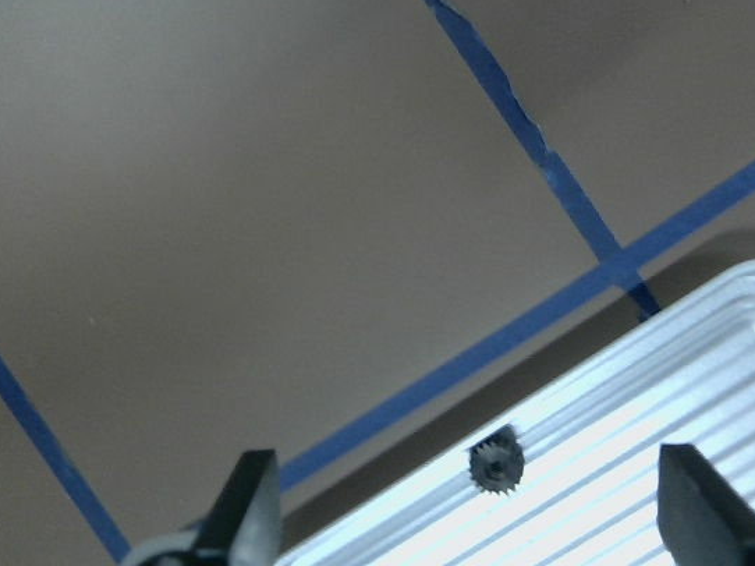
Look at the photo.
To be level with the small dark gear at pixel (495, 457), the gripper must still advance 3.3 inches.
The lateral move that lines the hand up with the small dark gear at pixel (495, 457) is 0.7 inches to the right.
